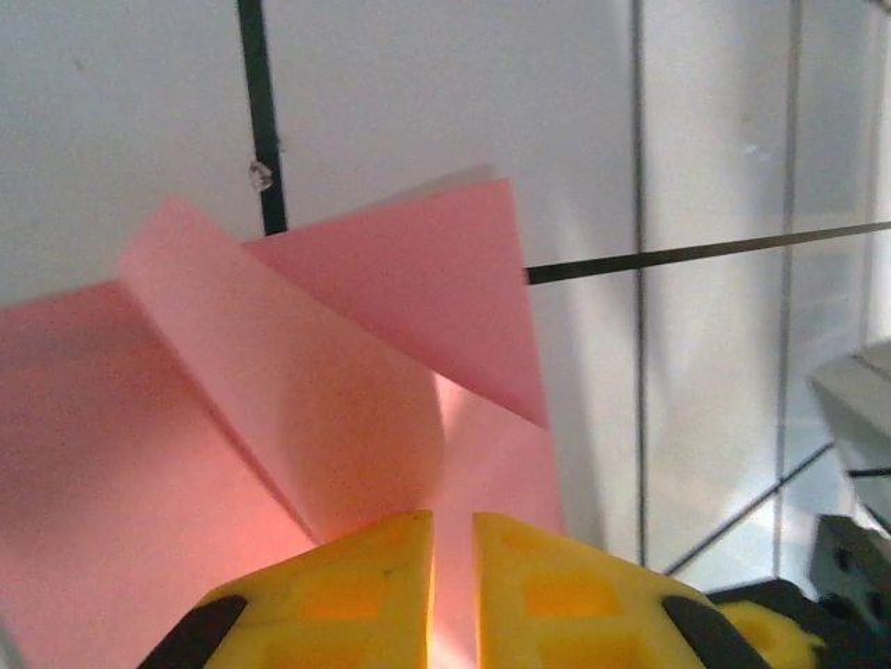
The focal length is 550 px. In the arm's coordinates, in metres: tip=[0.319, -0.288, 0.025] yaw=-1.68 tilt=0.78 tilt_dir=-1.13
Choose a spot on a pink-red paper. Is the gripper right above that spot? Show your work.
Pink-red paper: at (329, 377)
Going straight down, the gripper lands at: (399, 511)
Error right in the image: about -0.014 m
Error up in the image: about 0.027 m
Image right, in the arm's axes = (cos(yaw), sin(yaw)) = (cos(-1.68), sin(-1.68)) = (-0.109, -0.994)
Image up, in the arm's axes = (-sin(yaw), cos(yaw)) = (0.994, -0.109)
Move = error right * image right + error up * image up = -0.014 * (-0.109, -0.994) + 0.027 * (0.994, -0.109) = (0.028, 0.011) m
Goal = tip + move = (0.319, -0.288) + (0.028, 0.011) = (0.347, -0.277) m
Distance to move = sqrt(0.028^2 + 0.011^2) = 0.030 m
Lined up (within 0.02 m)? 0.030 >= 0.02, so no
